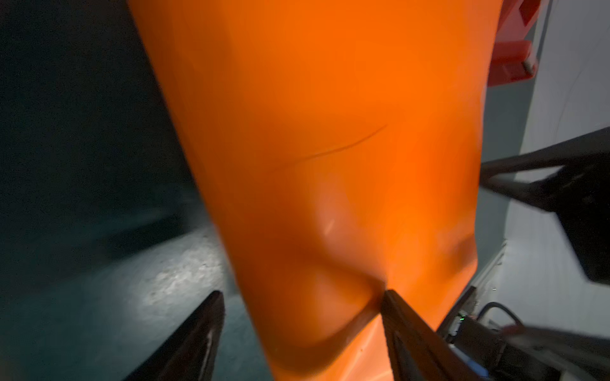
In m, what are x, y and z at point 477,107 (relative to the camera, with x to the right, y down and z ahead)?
(0.081, -0.033, 0.098)

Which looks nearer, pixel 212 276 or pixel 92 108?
pixel 92 108

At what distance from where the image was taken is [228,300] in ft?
0.434

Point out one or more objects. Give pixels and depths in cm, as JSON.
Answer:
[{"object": "paper", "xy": [330, 148], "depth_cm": 6.2}, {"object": "red tape dispenser", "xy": [515, 49], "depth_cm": 17.4}]

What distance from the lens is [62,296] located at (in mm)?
88

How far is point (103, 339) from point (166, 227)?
55 millimetres

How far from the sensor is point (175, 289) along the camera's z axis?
11.3 centimetres

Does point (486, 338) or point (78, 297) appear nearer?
point (78, 297)

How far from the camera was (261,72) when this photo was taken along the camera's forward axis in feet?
0.171

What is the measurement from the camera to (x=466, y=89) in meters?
0.088

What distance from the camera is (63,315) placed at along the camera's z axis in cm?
8.9

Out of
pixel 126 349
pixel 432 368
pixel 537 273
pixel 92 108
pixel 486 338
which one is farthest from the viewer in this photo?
pixel 537 273

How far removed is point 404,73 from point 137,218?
122mm

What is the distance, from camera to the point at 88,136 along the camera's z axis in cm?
8.2

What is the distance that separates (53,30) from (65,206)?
0.193 feet

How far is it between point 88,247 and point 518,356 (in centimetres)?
57.8

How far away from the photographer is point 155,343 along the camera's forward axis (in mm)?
113

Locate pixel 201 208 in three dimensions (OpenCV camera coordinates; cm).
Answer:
(-5.3, 1.1, 11.2)
